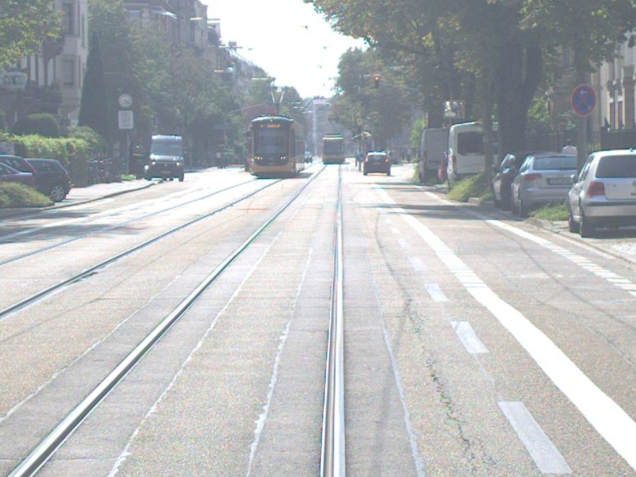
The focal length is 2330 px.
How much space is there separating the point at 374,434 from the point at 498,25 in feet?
179

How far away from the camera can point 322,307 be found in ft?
71.4

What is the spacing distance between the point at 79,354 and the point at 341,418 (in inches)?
173

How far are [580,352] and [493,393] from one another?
8.79 ft

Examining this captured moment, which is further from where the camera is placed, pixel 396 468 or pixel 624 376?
pixel 624 376

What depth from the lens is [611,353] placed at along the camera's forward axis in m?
17.2

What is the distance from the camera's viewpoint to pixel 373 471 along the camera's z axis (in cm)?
1109

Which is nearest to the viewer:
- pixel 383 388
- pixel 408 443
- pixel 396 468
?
pixel 396 468

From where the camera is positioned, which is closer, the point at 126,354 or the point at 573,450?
the point at 573,450

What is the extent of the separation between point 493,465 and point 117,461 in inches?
73.3

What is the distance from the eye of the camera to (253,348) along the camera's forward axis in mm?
17706

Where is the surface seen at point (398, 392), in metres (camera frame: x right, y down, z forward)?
(0.50, 0.96, 14.62)

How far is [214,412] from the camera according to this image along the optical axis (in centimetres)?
1350

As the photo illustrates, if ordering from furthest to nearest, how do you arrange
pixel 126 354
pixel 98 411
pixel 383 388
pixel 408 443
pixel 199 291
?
pixel 199 291
pixel 126 354
pixel 383 388
pixel 98 411
pixel 408 443

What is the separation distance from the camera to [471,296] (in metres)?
23.4

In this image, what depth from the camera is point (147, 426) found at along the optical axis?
12898 millimetres

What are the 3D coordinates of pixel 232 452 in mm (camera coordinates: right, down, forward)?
(-439, 1081, 11911)

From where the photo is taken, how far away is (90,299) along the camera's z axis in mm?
22962

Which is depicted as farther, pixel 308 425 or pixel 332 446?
pixel 308 425

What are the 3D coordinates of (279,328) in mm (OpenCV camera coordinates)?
(-321, 736, 19333)

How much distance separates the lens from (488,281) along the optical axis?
26027mm

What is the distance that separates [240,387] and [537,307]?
776 centimetres

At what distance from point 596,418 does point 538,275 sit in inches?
558
